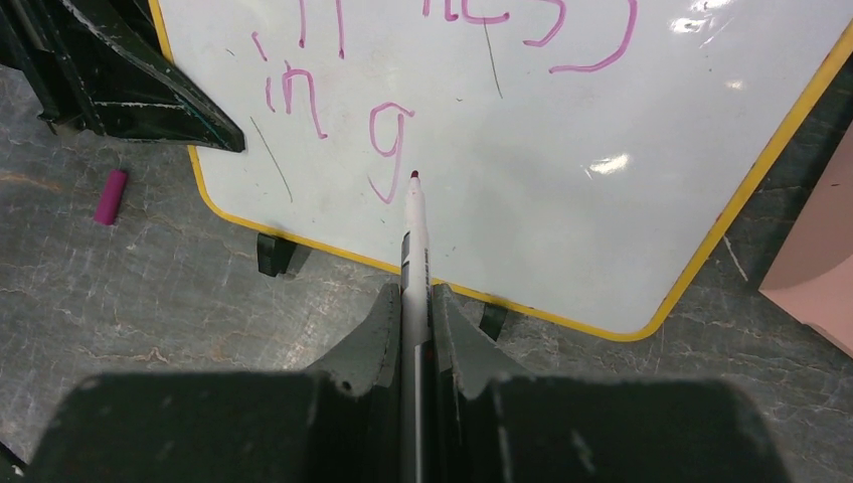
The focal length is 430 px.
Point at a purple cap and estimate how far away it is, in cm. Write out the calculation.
Location: (110, 195)
Edges: (102, 224), (121, 169)
Span in pixels = sqrt((121 - 102)^2 + (224 - 169)^2) = 58 px
Real span ≈ 4.4 cm
Distance = focal length * real span / span in pixels = 430 * 4.4 / 58 = 32.6 cm
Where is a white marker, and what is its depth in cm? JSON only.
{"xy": [414, 242], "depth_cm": 15.1}
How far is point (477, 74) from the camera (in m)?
0.194
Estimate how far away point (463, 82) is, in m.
0.198
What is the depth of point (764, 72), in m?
0.160
